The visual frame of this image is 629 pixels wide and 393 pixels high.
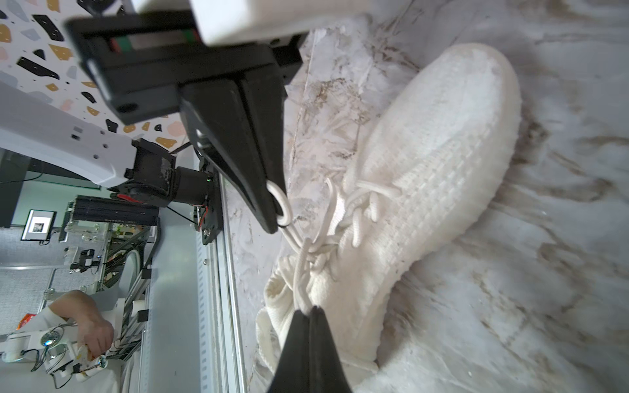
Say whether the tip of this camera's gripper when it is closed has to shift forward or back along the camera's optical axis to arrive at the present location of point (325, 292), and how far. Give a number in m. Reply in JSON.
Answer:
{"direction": "forward", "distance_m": 0.032}

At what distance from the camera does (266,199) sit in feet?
0.383

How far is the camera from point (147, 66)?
0.081 metres

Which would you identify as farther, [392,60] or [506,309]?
[392,60]

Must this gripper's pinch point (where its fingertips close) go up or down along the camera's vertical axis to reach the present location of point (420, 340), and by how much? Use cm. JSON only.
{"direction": "down", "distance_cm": 3.9}

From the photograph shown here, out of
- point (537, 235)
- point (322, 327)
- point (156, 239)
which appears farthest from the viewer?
point (156, 239)

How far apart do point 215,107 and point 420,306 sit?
0.540ft

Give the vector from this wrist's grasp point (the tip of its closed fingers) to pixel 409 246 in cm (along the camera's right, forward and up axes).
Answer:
(5.7, 3.2, 2.3)

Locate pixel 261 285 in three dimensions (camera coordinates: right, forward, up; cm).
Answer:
(-6.1, 27.8, -10.6)

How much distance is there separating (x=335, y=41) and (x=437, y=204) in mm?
222

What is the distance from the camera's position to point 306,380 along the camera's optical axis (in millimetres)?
61

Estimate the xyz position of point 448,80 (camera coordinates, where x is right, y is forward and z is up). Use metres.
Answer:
(0.082, 0.129, 0.063)

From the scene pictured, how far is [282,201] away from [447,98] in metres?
0.110

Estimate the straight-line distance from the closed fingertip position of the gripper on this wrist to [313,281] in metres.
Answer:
0.033

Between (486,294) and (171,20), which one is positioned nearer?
(171,20)

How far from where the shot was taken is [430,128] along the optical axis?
13.1 centimetres

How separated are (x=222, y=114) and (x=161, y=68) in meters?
0.025

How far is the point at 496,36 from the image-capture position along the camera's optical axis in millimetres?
144

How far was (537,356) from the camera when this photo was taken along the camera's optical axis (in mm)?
108

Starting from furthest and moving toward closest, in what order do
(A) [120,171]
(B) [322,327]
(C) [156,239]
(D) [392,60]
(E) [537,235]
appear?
(C) [156,239]
(A) [120,171]
(D) [392,60]
(E) [537,235]
(B) [322,327]

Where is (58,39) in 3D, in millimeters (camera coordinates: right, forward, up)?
(-515, 451, 298)

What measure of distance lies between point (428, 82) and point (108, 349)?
105.2 cm

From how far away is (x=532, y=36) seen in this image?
131mm

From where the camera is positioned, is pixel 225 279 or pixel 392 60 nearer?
pixel 392 60

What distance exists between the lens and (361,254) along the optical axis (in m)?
0.134

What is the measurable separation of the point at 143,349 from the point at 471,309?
813 mm

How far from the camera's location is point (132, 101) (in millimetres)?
86
